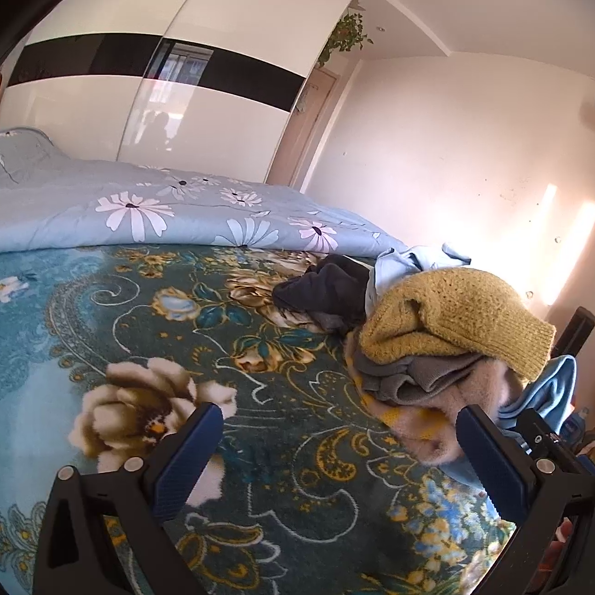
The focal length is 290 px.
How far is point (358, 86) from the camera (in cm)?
211.1
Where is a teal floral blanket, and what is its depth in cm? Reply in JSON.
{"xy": [310, 498], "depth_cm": 19.2}
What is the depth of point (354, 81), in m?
2.138
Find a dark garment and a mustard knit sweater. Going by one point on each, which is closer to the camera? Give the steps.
Dark garment: pixel (331, 289), depth ≈ 36.4 cm
Mustard knit sweater: pixel (448, 311), depth ≈ 24.4 cm
Compare the depths: 24.4 < 36.4
Closer: mustard knit sweater
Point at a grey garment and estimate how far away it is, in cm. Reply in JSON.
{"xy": [410, 380], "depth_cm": 24.6}
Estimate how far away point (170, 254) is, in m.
0.440
